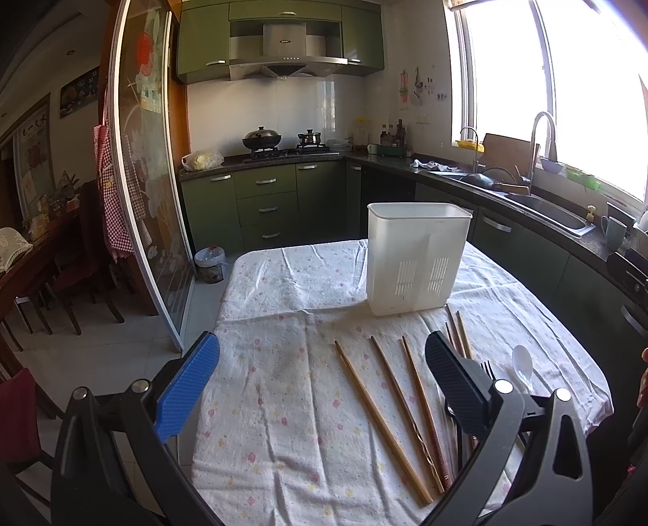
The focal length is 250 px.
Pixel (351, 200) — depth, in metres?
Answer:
1.935 metres
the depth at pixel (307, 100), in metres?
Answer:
2.027 metres
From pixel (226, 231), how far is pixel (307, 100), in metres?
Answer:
1.472 metres
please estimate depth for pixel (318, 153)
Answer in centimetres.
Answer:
184.3 centimetres
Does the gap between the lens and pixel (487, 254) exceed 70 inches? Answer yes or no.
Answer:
No
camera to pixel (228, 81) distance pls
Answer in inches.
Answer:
67.0 inches
